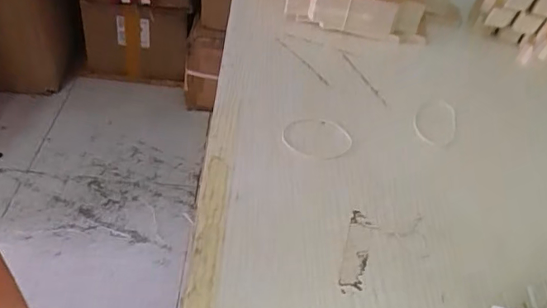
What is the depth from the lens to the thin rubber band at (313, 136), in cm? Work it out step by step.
Opposite edges: (281, 139), (352, 139)
True size across the line of sight ≈ 6.3 cm
Size in the image = 352 - 281 = 71 px
Focal length ≈ 510 px
Depth = focal length × true size / size in the image = 510 × 6.3 / 71 = 45.3 cm
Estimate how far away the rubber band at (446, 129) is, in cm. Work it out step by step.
Opposite edges: (436, 100), (436, 146)
True size across the line of sight ≈ 4.3 cm
Size in the image = 146 - 100 = 46 px
Depth = focal length × true size / size in the image = 510 × 4.3 / 46 = 47.7 cm
